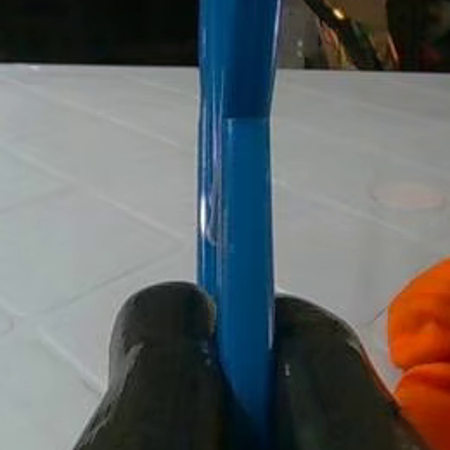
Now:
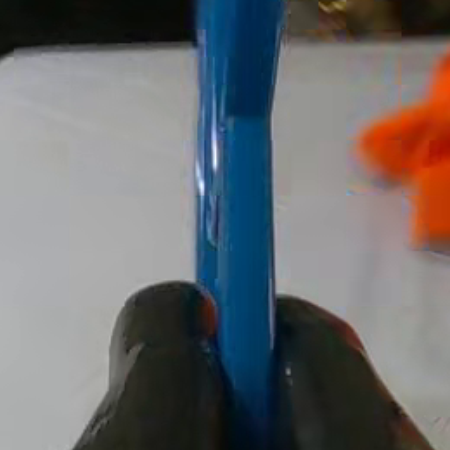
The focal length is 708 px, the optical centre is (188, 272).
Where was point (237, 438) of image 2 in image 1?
on the gripper
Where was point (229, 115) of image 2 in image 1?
on the gripper
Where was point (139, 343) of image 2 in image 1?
on the gripper
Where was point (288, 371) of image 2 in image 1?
on the gripper
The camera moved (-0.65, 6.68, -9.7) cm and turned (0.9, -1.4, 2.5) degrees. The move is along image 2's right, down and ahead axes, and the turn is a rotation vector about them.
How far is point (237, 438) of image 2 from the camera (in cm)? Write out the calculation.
Same point in image 1: it moves with the camera, so can't triangulate
Estimated depth ≈ 7.3 cm
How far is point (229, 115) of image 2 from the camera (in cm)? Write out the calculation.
Same point in image 1: it moves with the camera, so can't triangulate
Estimated depth ≈ 9.0 cm
